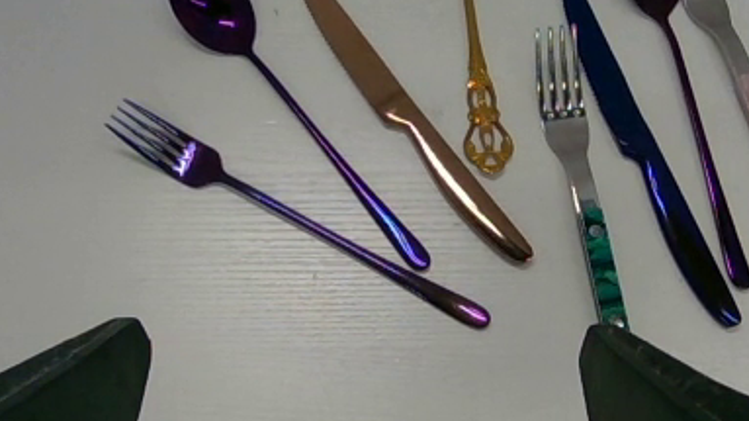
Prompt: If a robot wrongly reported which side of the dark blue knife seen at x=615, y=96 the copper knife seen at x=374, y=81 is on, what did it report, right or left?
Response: Right

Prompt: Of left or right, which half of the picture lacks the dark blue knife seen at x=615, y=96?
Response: Left

